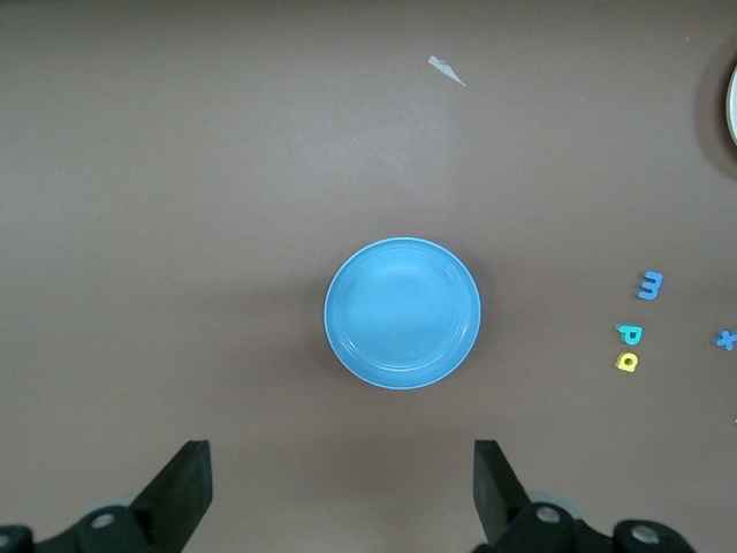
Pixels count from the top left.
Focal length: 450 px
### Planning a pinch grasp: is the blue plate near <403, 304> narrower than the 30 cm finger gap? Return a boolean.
True

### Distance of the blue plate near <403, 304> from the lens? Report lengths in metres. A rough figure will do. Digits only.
0.58

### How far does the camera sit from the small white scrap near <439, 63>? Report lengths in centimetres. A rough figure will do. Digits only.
53

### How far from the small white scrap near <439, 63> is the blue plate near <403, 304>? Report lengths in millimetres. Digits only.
298

